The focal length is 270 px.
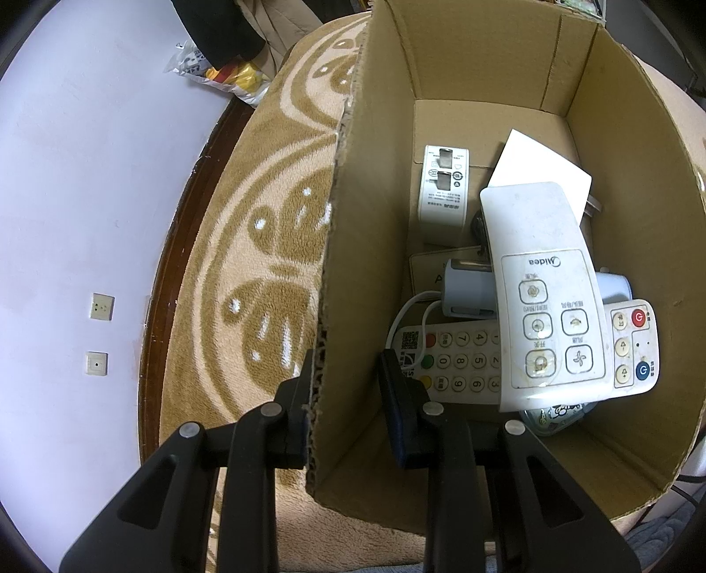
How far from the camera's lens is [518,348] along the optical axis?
0.088m

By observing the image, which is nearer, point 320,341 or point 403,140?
point 320,341

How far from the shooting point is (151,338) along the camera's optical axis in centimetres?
83.5

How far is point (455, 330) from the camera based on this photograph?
133 mm

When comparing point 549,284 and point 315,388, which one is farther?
point 549,284

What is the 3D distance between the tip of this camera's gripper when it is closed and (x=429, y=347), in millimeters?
44

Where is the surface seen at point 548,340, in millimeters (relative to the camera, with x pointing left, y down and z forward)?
(-76, 20, 82)

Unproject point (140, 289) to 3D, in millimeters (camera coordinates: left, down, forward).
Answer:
(769, 6, 788)

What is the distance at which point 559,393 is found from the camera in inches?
2.86

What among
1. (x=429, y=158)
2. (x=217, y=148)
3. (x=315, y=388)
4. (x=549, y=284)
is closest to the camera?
(x=315, y=388)

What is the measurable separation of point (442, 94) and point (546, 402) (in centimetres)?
22.0

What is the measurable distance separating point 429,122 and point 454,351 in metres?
0.167

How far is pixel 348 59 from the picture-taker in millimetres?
248

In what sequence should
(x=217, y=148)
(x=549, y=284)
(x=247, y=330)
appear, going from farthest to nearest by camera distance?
(x=217, y=148) → (x=247, y=330) → (x=549, y=284)

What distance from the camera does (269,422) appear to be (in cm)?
7.0

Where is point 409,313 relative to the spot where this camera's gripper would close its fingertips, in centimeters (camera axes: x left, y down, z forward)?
(-3.6, -2.0, 2.7)

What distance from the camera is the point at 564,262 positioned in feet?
0.294

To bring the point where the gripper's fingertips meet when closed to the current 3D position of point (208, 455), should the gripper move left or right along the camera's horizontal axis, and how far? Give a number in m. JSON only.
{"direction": "left", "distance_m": 0.040}

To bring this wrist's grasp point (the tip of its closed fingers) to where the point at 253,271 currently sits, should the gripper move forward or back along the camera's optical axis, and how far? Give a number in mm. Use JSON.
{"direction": "forward", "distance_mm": 99}

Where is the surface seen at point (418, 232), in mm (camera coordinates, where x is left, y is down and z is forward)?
(-44, -35, 166)

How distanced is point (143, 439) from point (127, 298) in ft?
1.985

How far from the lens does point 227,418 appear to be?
213 millimetres

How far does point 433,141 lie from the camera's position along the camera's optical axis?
0.568 ft

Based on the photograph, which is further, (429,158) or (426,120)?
(426,120)

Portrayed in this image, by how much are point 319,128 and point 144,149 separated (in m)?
0.866

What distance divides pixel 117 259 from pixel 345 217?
1004mm

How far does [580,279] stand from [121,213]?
3.519 ft
